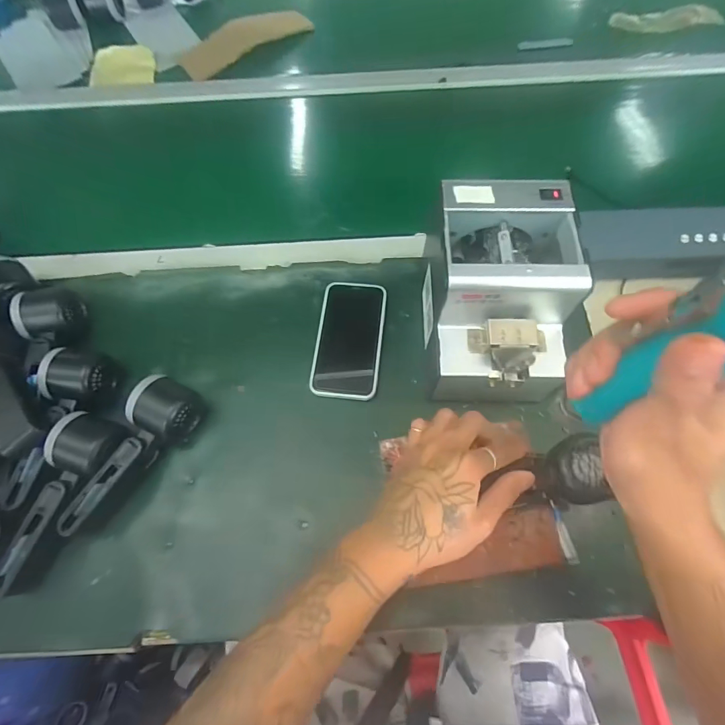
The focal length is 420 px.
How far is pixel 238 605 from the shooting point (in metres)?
0.40

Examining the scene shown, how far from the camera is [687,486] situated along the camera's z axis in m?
0.23

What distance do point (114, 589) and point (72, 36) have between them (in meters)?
0.94

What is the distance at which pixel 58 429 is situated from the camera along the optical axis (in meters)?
0.40

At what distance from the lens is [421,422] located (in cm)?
39.0

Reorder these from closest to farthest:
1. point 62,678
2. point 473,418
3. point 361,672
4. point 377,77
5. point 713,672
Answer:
point 713,672
point 473,418
point 361,672
point 377,77
point 62,678

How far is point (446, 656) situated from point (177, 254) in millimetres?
631

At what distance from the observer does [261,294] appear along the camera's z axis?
0.51 meters

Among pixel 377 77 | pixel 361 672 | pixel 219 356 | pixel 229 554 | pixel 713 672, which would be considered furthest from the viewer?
pixel 377 77

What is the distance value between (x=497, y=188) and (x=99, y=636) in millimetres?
548

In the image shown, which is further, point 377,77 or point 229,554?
point 377,77

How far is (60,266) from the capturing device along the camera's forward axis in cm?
52.8

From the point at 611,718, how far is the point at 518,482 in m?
0.98

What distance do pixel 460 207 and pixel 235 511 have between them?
1.224 feet

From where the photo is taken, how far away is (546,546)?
1.240ft

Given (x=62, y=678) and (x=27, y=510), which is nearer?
(x=27, y=510)

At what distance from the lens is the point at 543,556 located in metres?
0.38

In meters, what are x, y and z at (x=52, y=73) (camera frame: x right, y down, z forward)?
(-0.544, -0.507, 0.739)

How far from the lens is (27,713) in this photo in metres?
0.75

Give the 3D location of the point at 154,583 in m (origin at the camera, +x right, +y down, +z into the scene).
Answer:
(-0.196, 0.207, 0.395)

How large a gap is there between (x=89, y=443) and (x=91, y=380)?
7.1cm

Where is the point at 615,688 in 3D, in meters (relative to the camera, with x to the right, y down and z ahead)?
(0.555, 0.714, 0.924)

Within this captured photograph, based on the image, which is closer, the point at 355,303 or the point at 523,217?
the point at 523,217
